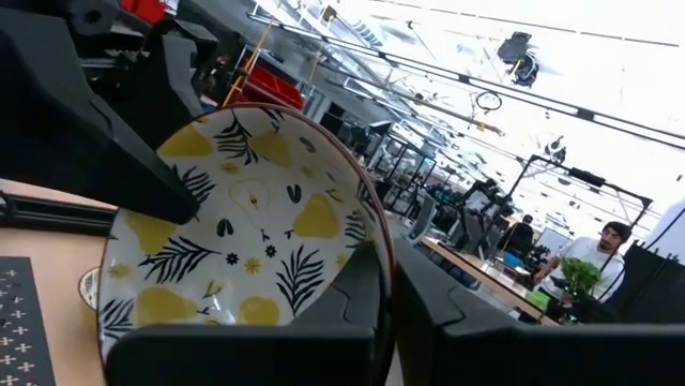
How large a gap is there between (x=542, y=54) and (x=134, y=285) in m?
4.337

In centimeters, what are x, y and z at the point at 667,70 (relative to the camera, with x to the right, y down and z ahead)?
(283.5, -108.8, 297.4)

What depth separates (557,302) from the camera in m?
2.310

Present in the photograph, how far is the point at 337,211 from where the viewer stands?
13.1 cm

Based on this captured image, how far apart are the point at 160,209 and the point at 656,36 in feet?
12.875

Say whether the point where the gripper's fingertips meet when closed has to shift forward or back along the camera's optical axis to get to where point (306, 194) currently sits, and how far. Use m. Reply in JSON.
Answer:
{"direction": "forward", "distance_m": 0.025}

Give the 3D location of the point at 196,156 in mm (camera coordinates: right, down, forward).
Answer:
(-59, -16, 138)

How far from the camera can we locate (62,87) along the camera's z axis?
4.19 inches

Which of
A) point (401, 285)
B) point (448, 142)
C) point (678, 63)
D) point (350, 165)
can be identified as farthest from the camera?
point (448, 142)

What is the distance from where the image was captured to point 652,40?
2.806m

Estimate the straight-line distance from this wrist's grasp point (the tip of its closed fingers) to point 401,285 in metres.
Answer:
0.030

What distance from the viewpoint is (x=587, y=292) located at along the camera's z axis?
91.01 inches

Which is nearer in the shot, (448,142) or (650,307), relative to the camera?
(650,307)

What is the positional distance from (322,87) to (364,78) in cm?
60.7

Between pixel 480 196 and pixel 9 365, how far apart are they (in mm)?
2904

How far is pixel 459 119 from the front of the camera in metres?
4.531

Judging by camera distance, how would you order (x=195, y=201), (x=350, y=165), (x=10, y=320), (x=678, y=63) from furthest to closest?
(x=678, y=63) > (x=10, y=320) > (x=195, y=201) > (x=350, y=165)

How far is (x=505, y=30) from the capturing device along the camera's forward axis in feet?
11.530

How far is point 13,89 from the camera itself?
0.102m

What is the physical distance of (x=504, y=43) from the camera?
144.30 inches

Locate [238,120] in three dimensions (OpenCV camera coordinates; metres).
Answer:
(-0.040, -0.028, 0.130)

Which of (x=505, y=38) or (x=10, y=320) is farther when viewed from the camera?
(x=505, y=38)

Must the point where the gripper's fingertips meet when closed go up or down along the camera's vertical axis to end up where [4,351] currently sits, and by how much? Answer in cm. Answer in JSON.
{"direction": "down", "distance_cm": 7.9}

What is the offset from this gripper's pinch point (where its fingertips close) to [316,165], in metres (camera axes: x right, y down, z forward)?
(-0.021, -0.029, 0.017)

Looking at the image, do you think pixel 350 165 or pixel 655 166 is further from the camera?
pixel 655 166

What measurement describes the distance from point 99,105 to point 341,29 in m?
5.166

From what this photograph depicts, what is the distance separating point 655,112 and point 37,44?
467.2 cm
